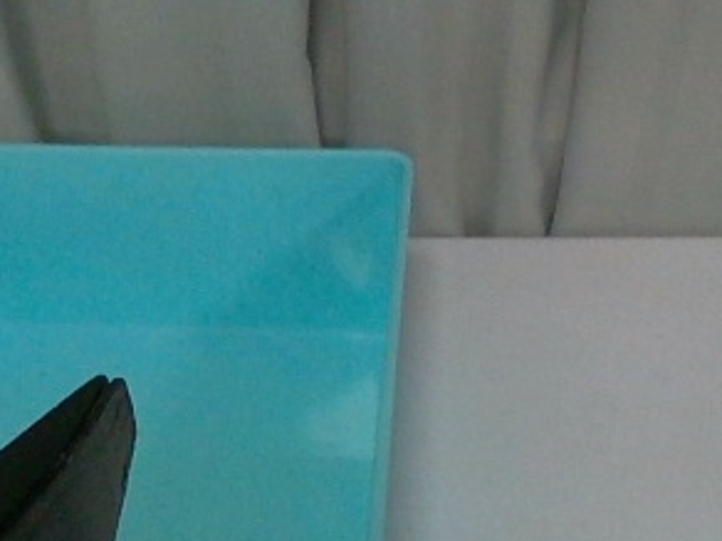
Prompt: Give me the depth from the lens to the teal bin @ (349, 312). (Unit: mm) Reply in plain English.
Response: Roughly 476 millimetres.

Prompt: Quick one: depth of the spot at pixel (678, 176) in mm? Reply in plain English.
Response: I'd say 516 millimetres.

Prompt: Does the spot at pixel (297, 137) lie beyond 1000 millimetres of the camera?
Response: no

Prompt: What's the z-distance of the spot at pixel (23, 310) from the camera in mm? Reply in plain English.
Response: It's about 498 millimetres away.

